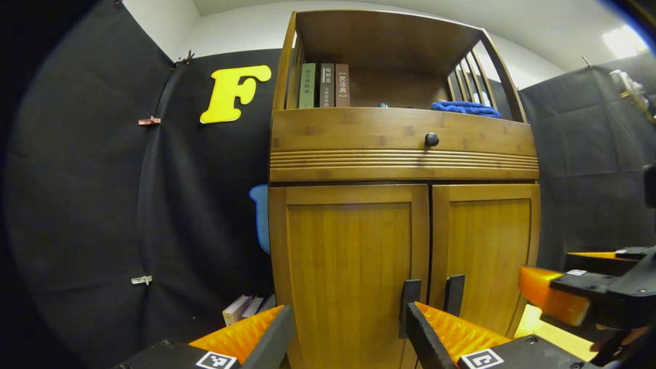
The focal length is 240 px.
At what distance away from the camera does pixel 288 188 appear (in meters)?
0.392

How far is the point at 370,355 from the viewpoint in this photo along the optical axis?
1.175ft

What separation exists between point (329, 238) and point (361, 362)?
33.6 cm

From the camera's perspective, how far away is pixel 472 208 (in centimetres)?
37.2

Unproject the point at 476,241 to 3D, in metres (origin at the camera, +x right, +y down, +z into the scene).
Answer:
(0.282, 0.120, 0.365)

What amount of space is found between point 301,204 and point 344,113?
0.199m

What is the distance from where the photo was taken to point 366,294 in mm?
372

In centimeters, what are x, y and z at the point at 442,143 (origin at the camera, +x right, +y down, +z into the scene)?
(21.0, -9.0, 38.7)

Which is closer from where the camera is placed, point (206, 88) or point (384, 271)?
point (384, 271)

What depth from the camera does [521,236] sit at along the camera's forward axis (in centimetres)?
35.5

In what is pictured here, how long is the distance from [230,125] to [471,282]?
963mm

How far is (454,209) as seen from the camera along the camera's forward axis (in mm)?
374

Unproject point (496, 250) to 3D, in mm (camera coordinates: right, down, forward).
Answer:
(335, 147, 359)

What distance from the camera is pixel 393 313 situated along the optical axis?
364mm

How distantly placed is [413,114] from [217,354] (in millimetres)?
459

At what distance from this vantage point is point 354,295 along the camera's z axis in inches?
14.68

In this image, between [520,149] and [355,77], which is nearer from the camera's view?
[520,149]

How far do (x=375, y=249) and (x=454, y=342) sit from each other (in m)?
0.308

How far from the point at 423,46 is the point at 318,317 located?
3.028 ft

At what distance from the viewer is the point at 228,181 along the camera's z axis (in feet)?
2.713

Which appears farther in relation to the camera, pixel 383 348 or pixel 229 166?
pixel 229 166
